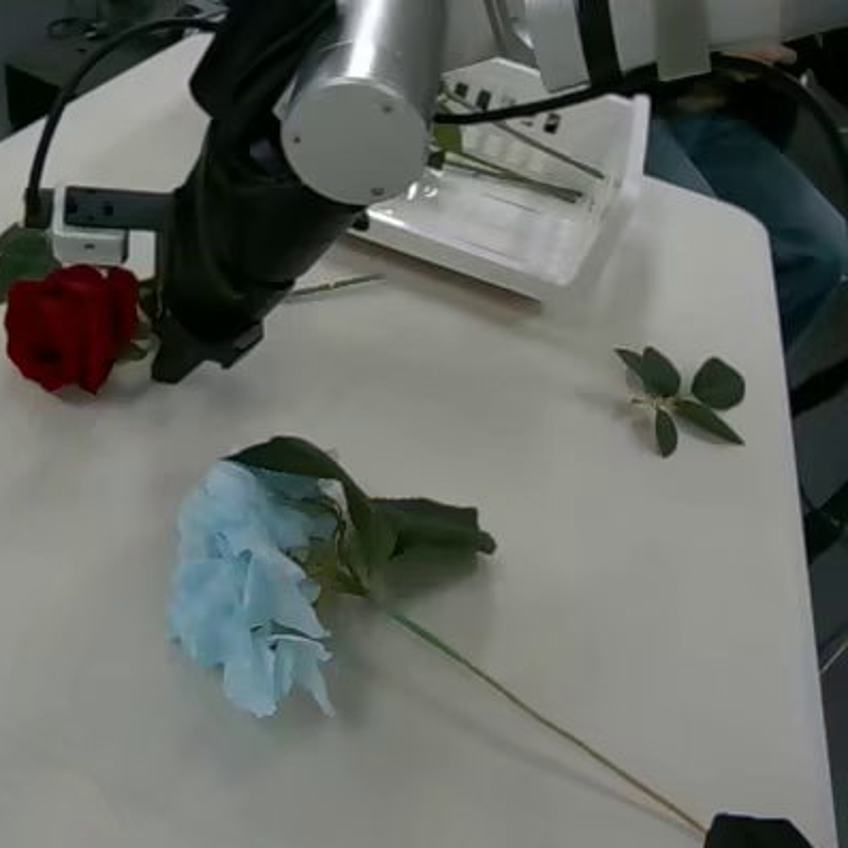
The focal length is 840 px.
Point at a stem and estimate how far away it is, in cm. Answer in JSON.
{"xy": [400, 620], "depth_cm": 46.3}
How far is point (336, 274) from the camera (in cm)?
70.5
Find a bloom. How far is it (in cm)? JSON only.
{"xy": [240, 586], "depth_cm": 38.6}
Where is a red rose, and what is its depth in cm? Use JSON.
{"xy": [69, 325], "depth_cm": 50.5}
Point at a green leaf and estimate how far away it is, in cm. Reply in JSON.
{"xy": [714, 381], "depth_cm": 68.5}
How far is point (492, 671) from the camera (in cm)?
45.2
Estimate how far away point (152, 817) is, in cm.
36.6
